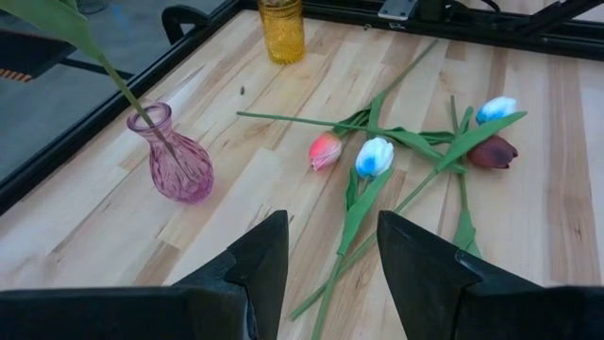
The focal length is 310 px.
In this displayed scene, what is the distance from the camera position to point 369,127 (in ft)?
1.215

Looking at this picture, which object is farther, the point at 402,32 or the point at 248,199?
the point at 402,32

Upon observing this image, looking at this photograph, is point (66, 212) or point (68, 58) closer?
point (66, 212)

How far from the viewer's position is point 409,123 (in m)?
0.389

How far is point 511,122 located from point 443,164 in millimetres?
82

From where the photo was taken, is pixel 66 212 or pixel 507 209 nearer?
pixel 507 209

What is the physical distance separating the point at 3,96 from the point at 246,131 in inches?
99.00

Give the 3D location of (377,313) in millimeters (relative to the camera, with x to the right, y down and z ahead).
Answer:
(61, 118, 256)

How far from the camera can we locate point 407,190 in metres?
0.328

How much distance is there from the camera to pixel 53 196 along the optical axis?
357 mm

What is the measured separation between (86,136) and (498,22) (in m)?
0.633

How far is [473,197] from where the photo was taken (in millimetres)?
317

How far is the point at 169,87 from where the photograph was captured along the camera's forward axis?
474mm

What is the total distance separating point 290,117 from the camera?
16.21 inches

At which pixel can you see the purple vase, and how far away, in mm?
(174, 158), 289 mm

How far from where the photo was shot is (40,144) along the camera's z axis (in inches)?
66.27

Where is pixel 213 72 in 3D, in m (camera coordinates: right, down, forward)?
(-0.147, -0.162, 0.491)

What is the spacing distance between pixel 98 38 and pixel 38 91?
0.674m
